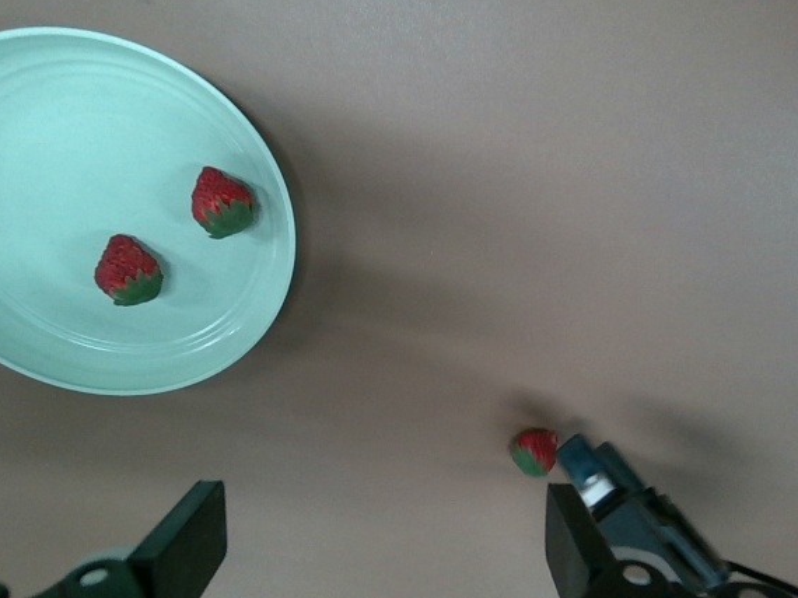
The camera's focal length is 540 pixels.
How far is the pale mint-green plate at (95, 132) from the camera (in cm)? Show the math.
True size ≈ 19.4 cm
Opposite edges: (132, 44), (132, 394)
Size in the image = 394 - 44 = 350 px
Distance = focal length · true size / size in the image = 540 · 19.4 / 350 = 29.9 cm
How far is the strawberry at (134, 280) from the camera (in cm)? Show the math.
True size ≈ 3.4 cm
Opposite edges: (105, 251), (151, 297)
Size in the image = √((151 - 105)² + (297 - 251)²) = 65 px
Distance = focal length · true size / size in the image = 540 · 3.4 / 65 = 28.2 cm
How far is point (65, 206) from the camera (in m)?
0.294
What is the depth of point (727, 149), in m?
0.345
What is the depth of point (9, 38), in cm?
24.0
